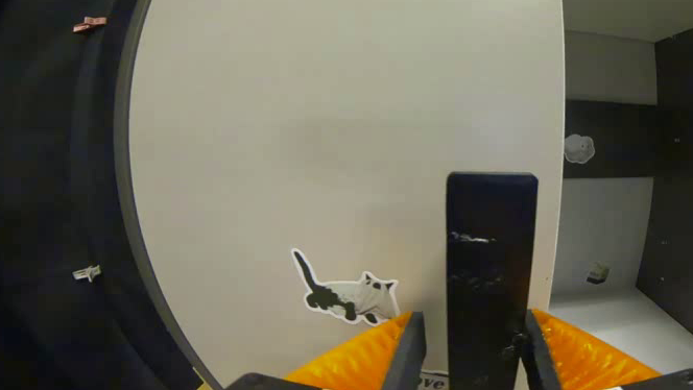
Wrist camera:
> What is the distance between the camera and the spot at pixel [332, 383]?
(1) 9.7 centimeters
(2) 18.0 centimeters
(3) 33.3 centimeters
1
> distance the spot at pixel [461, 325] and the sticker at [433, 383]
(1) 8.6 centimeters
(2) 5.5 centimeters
1
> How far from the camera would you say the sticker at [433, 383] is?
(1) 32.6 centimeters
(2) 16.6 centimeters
2
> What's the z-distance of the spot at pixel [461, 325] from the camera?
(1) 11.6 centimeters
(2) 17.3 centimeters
1
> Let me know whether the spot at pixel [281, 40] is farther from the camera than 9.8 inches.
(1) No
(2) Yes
1
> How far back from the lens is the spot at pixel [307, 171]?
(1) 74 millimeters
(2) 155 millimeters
2
